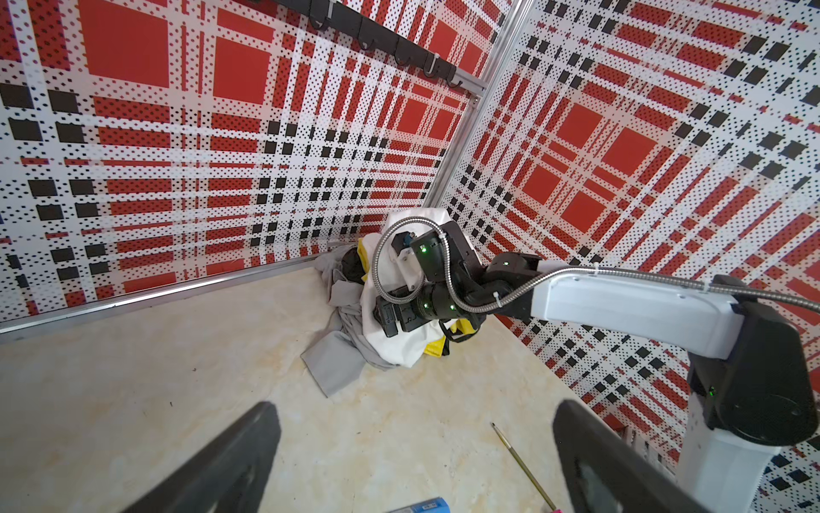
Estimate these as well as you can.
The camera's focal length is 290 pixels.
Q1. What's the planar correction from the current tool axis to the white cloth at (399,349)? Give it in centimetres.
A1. left by 2.1, down by 27.9

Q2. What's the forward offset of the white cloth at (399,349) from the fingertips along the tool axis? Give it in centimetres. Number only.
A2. 32.1

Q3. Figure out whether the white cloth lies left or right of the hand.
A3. left

